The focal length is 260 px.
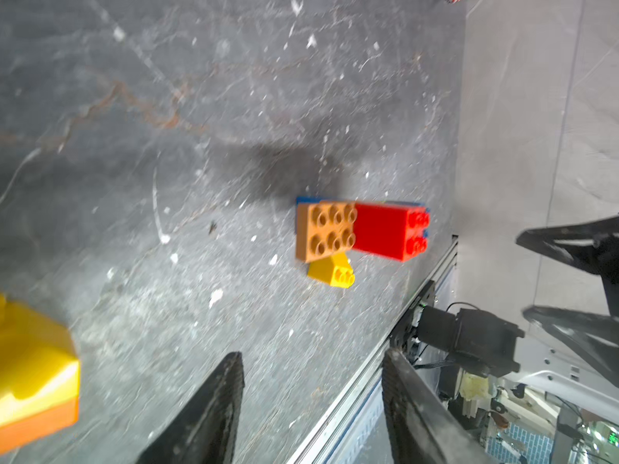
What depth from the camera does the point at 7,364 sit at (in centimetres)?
8.5

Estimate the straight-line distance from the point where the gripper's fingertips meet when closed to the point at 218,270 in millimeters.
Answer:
99

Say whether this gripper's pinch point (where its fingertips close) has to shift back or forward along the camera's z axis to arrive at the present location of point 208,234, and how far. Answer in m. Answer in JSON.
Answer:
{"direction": "forward", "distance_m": 0.066}

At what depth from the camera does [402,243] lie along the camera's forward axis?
159mm

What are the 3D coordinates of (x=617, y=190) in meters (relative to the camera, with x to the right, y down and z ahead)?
(0.587, -0.075, 0.486)

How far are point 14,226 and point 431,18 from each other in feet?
1.640

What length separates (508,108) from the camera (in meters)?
0.549

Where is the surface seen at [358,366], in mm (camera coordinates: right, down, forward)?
(64, 165, 347)

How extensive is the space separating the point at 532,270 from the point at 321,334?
61.7cm

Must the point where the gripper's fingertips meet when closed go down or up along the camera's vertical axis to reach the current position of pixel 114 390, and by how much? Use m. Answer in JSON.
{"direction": "down", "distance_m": 0.030}

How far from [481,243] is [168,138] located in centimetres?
74.2

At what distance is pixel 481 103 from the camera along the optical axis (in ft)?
1.884

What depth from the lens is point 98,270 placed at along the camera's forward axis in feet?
0.408

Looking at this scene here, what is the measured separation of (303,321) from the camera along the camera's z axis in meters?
0.247

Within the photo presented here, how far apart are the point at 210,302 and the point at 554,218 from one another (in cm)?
71.5

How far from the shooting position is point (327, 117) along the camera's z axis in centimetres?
23.1

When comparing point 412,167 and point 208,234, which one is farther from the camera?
point 412,167

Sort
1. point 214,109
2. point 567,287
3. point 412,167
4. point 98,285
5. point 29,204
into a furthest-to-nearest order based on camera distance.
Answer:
1. point 567,287
2. point 412,167
3. point 214,109
4. point 98,285
5. point 29,204

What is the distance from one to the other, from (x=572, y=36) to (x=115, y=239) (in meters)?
0.751

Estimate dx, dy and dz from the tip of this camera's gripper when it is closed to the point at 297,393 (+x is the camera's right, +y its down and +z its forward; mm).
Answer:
(-12, 98, 159)

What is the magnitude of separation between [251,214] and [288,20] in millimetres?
135

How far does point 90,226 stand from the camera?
119 mm

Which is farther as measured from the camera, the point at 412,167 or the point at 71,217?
the point at 412,167

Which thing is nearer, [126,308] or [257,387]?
[126,308]

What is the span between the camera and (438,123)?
1.503 feet

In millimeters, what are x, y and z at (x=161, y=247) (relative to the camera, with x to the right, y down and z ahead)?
(-81, 8, 144)

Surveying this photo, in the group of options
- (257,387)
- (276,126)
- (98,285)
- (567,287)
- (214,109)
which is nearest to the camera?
(98,285)
